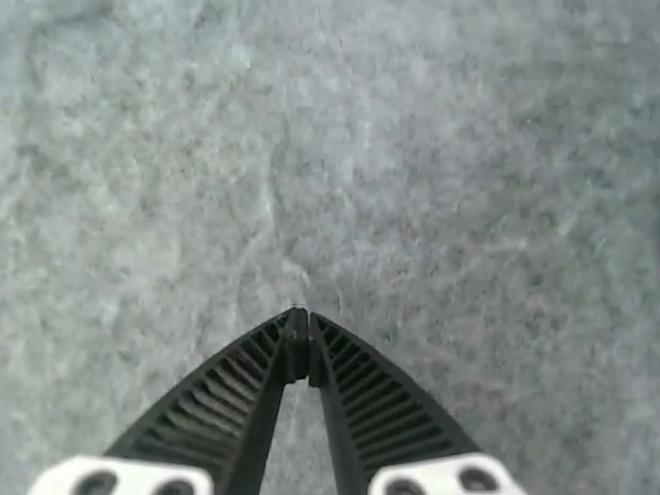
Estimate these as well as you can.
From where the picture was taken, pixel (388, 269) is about 14 centimeters away.
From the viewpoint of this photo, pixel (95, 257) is 14 centimeters away.
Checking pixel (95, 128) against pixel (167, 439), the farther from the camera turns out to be pixel (95, 128).
